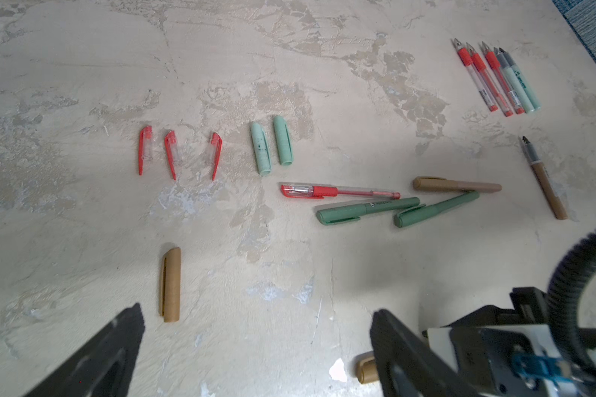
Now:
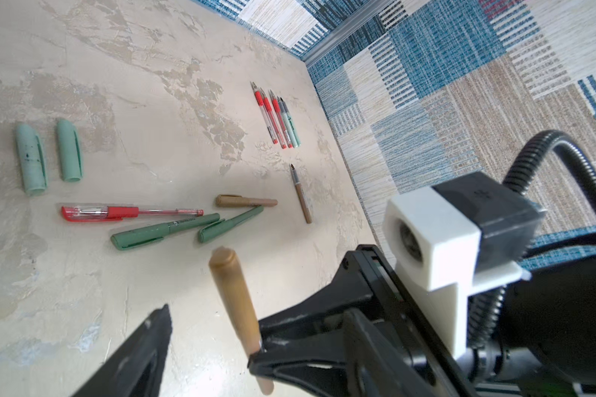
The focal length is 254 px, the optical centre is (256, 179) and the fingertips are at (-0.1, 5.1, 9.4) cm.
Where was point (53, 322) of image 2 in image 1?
[282, 273]
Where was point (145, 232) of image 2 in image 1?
[344, 211]
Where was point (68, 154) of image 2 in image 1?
[283, 143]
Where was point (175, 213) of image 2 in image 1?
[370, 195]
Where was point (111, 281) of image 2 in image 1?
[319, 250]
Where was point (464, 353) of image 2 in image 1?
out of view
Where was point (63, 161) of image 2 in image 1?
[280, 149]
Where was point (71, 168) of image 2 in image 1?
[285, 154]
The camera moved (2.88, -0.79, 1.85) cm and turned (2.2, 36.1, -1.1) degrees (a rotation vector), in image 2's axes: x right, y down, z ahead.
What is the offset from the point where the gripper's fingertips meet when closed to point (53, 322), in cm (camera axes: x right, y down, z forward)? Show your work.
Same point in image 1: (282, 273)
Lens distortion: small
Without the rotation = (282, 273) rotated by (-2.2, -36.1, 1.1) degrees = (104, 299)
Shift in x = 104 - 53 = 51 px
Pixels from centre = 104 - 256 = -152 px
Depth = (focal length * move right - pixels from centre * move ahead) / shift = (254 * 2.88 - (-152) * 1.85) / 51 = (731.52 - (-281.2)) / 51 = 1012.72 / 51 = 19.9 cm
Right of the camera ~ -15.9 cm
Down from the camera ~ 10.6 cm
From the fingertips = (right, down, depth) - fingertips = (-15.9, 10.6, 19.9) - (-0.1, 5.1, 9.4) = (-15.8, 5.5, 10.5) cm
Would closing now pinch that exact spot? no
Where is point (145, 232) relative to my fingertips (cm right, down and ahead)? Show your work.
Same point in image 1: (344, 211)
Lens distortion: small
Without the rotation = (344, 211) rotated by (-2.2, -36.1, 1.1) degrees = (178, 221)
Shift in x = 178 - 145 = 33 px
Pixels from centre = 178 - 256 = -78 px
Depth = (focal length * move right - pixels from centre * move ahead) / shift = (254 * 2.88 - (-78) * 1.85) / 33 = (731.52 - (-144.3)) / 33 = 875.82 / 33 = 26.5 cm
Right of the camera ~ -11.6 cm
Down from the camera ~ 5.2 cm
From the fingertips = (right, down, depth) - fingertips = (-11.6, 5.2, 26.5) - (-0.1, 5.1, 9.4) = (-11.5, 0.1, 17.1) cm
Would closing now pinch that exact spot? no
